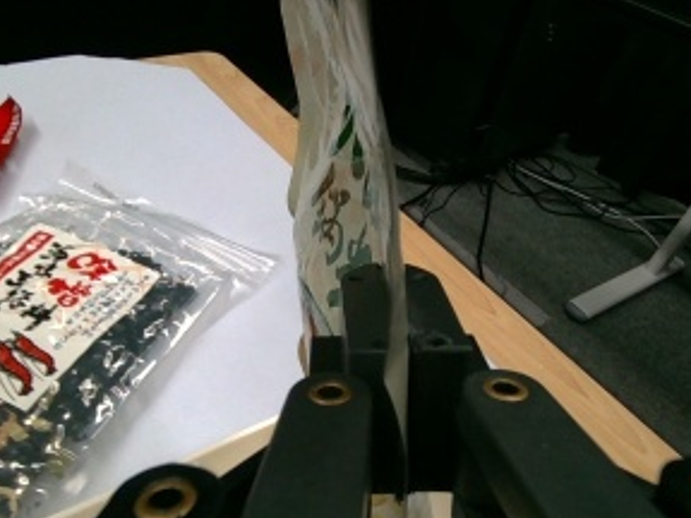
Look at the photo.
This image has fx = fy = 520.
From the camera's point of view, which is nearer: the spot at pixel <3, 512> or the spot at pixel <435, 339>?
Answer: the spot at pixel <435, 339>
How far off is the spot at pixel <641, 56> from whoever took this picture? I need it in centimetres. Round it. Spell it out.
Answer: one hundred seventy-five centimetres
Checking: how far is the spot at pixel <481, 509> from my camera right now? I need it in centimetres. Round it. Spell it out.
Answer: seven centimetres
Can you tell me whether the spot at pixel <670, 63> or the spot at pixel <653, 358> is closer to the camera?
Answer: the spot at pixel <653, 358>
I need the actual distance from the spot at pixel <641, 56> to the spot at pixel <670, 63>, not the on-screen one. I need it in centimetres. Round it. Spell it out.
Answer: ten centimetres
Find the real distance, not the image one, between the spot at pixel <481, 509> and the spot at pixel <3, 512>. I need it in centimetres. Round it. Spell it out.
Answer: twenty-six centimetres
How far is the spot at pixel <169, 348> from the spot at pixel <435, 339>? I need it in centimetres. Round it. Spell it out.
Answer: twenty-seven centimetres
